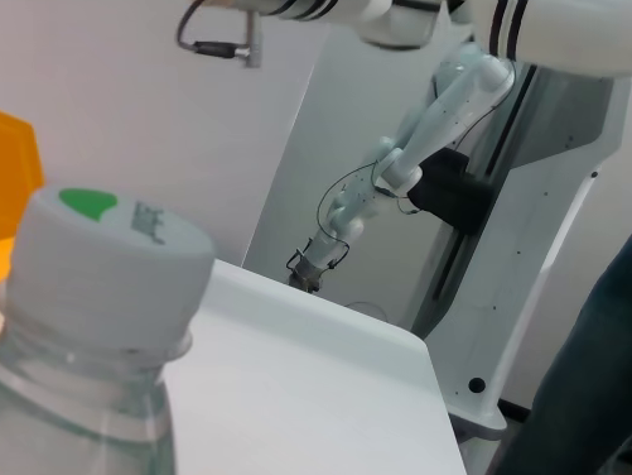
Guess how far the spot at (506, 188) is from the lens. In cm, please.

201.5 centimeters.

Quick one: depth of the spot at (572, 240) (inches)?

110.9 inches.

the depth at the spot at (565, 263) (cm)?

283.6 centimeters.

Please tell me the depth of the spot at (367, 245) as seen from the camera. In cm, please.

256.2 centimeters.

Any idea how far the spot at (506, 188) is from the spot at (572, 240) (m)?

0.918 meters.

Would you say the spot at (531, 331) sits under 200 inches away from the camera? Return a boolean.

True

